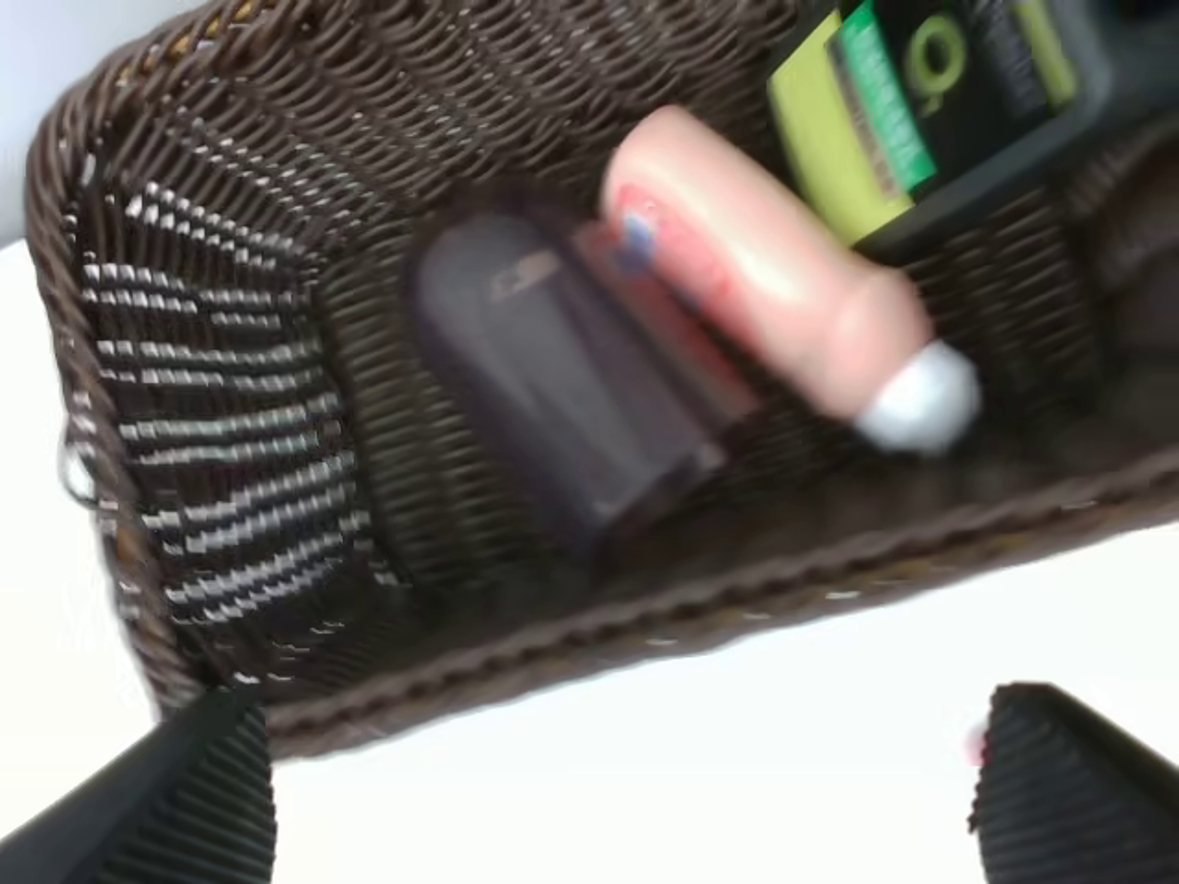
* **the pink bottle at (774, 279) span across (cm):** 3.7
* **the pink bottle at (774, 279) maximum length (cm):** 12.1
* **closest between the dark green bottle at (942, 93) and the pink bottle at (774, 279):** dark green bottle
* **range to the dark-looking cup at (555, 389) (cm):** 31.0
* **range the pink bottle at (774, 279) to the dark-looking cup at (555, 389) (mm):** 67
